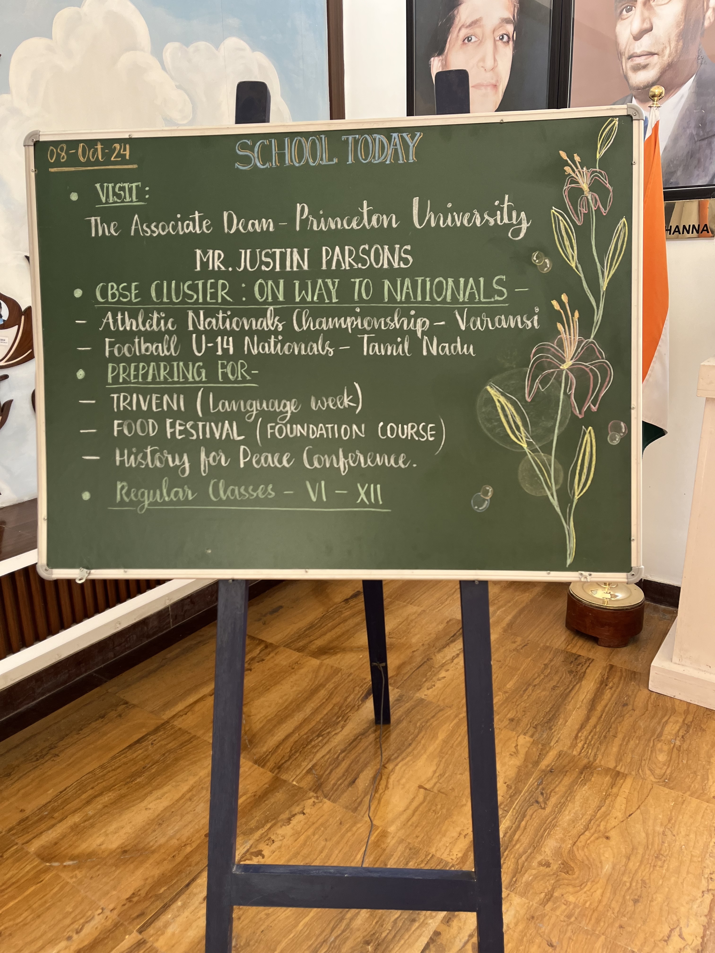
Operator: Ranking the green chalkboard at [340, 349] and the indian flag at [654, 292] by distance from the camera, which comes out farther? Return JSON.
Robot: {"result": "indian flag"}
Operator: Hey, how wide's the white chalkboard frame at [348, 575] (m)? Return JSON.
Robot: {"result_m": 1.14}
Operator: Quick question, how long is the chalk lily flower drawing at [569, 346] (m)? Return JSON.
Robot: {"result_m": 0.81}
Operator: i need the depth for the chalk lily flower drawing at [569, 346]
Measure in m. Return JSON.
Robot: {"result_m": 1.60}
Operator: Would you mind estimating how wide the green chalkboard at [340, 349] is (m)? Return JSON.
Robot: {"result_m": 1.12}
